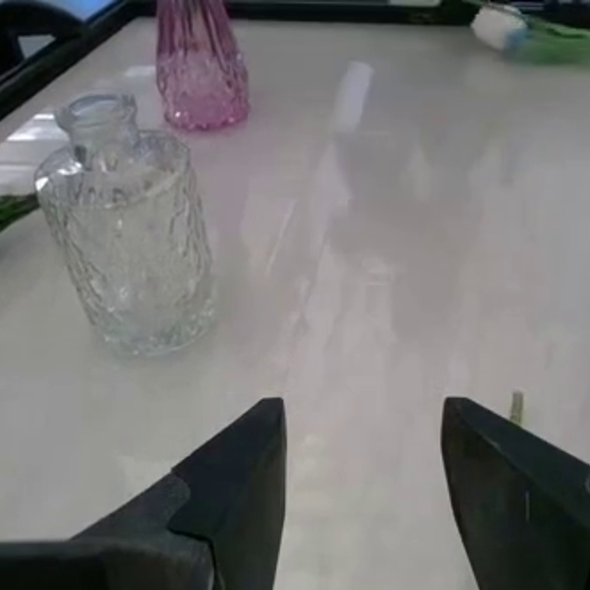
To shove the pink vase toward the middle of the image, which side of it do you press on, right or left?
=> left
Before grasping, the arm should get the pink vase into the image centre. Should the camera yaw left or right?
=> left
